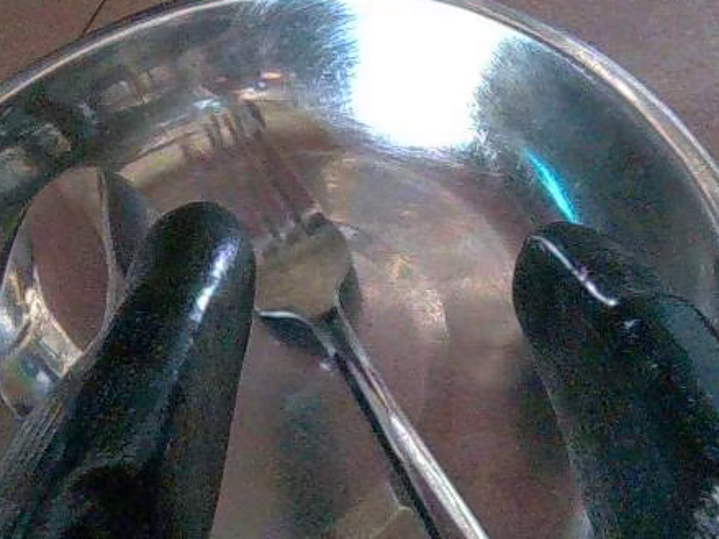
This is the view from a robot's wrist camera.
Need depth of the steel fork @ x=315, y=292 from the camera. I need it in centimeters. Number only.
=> 13.6
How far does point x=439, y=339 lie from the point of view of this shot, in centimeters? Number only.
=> 13.3
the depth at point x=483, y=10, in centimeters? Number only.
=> 13.9
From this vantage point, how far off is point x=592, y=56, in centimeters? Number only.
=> 13.1
